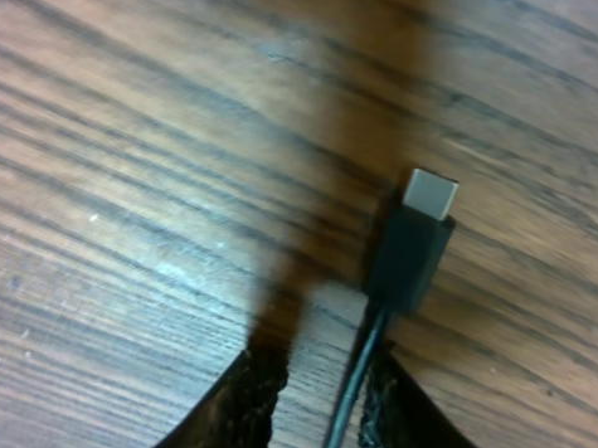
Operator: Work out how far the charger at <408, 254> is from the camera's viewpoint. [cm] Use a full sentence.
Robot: From the lens, the charger at <408, 254> is about 7.7 cm away.
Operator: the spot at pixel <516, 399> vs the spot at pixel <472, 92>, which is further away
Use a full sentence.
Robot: Seen from the camera, of the spot at pixel <516, 399> and the spot at pixel <472, 92> the further one is the spot at pixel <516, 399>.
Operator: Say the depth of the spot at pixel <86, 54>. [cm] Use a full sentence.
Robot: The distance between the lens and the spot at pixel <86, 54> is 7.4 cm.
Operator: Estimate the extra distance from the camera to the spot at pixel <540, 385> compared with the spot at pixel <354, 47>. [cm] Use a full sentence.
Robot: With the spot at pixel <354, 47> set to zero depth, the spot at pixel <540, 385> sits at 2.6 cm.
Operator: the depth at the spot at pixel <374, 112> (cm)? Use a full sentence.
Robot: The range from the camera to the spot at pixel <374, 112> is 7.1 cm.
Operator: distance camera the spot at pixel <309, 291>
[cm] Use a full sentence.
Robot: In camera coordinates, the spot at pixel <309, 291> has a depth of 9.0 cm.
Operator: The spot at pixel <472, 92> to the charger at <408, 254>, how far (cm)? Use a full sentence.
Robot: The distance of the spot at pixel <472, 92> from the charger at <408, 254> is about 3.1 cm.
